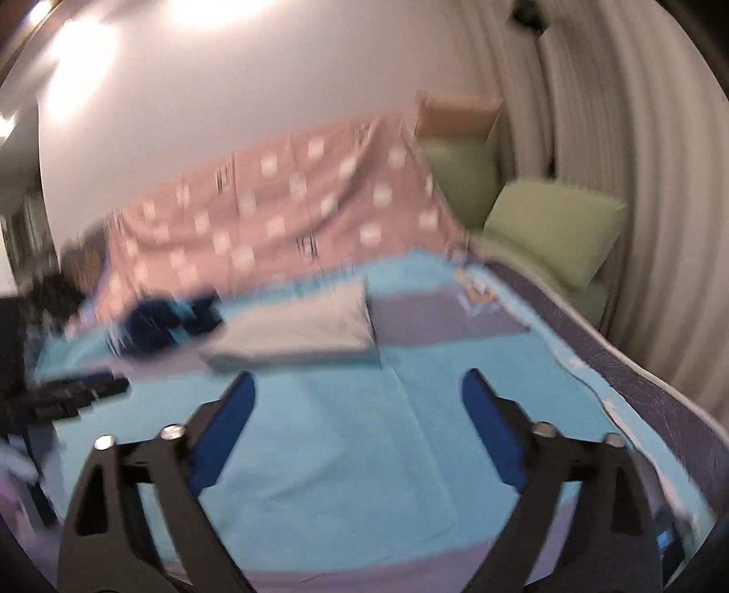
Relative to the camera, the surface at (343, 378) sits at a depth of 0.303 m.
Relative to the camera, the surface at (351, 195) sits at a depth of 0.967 m.
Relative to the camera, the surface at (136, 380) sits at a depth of 0.321 m.
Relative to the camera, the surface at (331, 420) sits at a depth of 0.249 m.
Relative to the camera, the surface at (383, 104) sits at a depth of 1.069 m.
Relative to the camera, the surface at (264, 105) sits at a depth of 0.994 m.
